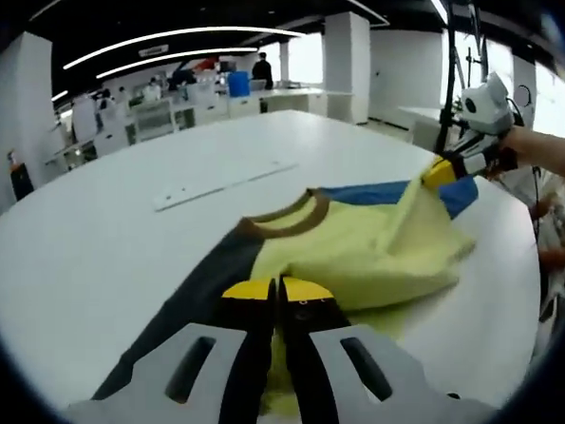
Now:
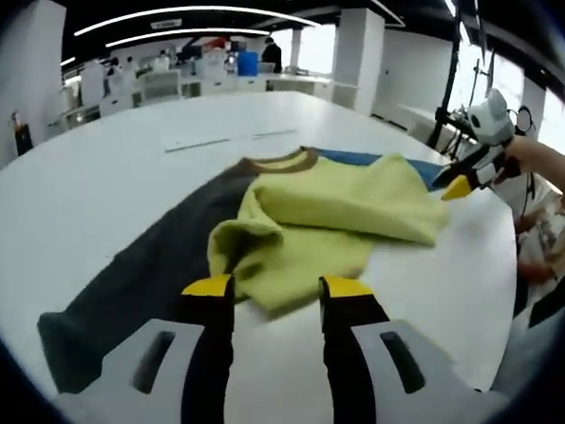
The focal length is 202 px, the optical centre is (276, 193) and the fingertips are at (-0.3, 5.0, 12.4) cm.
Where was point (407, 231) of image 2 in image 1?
[434, 282]
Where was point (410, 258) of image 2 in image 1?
[438, 310]
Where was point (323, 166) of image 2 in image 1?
[335, 216]
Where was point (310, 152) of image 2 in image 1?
[318, 197]
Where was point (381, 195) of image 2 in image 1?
[403, 244]
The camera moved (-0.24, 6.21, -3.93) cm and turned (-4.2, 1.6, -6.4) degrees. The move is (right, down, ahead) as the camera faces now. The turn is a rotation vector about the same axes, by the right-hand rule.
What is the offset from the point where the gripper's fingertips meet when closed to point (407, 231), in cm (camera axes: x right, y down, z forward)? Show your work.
In image 1: (434, 282)
Lens distortion: too large to triangulate
Estimated depth ≈ 18.8 cm
Right of the camera ≈ 14.7 cm
Down from the camera ≈ 4.3 cm
Offset = (right, down, depth) - fingertips = (14.7, 4.3, 18.8) - (-0.3, 5.0, 12.4) = (15.0, -0.7, 6.4) cm
If I closed now, would that point be between the fingertips? no
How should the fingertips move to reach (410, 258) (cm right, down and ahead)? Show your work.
In image 1: (438, 310)
Lens distortion: too large to triangulate
Estimated depth ≈ 17.6 cm
Right of the camera ≈ 14.7 cm
Down from the camera ≈ 7.1 cm
Offset = (right, down, depth) - fingertips = (14.7, 7.1, 17.6) - (-0.3, 5.0, 12.4) = (15.0, 2.1, 5.2) cm
If I closed now, would that point be between the fingertips? no
